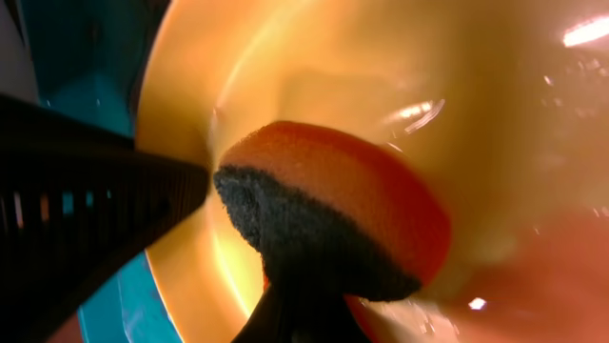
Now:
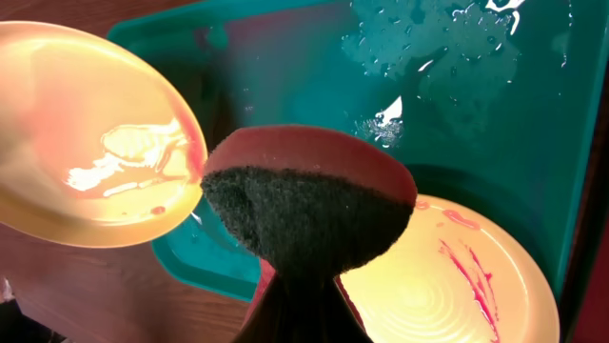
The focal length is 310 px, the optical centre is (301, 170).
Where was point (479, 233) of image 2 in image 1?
out of view
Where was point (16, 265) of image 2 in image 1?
out of view
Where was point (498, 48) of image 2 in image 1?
out of view
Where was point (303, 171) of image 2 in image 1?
moved
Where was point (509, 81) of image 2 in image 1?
out of view
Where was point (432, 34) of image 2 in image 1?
out of view
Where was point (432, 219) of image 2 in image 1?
out of view
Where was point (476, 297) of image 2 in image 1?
out of view
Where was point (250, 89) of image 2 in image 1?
out of view
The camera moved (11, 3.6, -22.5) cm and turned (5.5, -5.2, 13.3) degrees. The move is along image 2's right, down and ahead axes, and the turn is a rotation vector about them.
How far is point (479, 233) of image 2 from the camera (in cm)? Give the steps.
Match in image 1: out of view, so can't triangulate
Depth by eye ~ 22.0 cm
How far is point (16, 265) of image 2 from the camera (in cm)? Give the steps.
Match in image 1: out of view, so can't triangulate
Depth by eye ~ 67.8 cm
